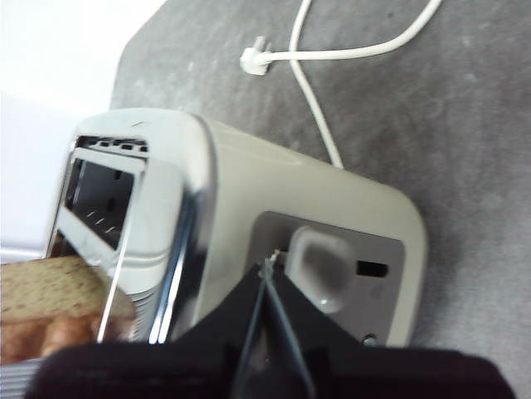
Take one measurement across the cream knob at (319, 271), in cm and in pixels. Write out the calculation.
Actual span ≈ 2.7 cm
Endpoints: (285, 259), (352, 282)
Span in the image = √((352 − 285)² + (282 − 259)²) = 71 px
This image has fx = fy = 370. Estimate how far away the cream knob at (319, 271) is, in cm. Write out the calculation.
Distance = focal length × actual span / span in the image = 370 × 2.7 / 71 = 14.1 cm
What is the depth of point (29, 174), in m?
1.060
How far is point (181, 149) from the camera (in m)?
0.146
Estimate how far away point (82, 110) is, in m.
1.058
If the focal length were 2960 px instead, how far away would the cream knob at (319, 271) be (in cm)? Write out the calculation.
Distance = focal length × actual span / span in the image = 2960 × 2.7 / 71 = 112.6 cm
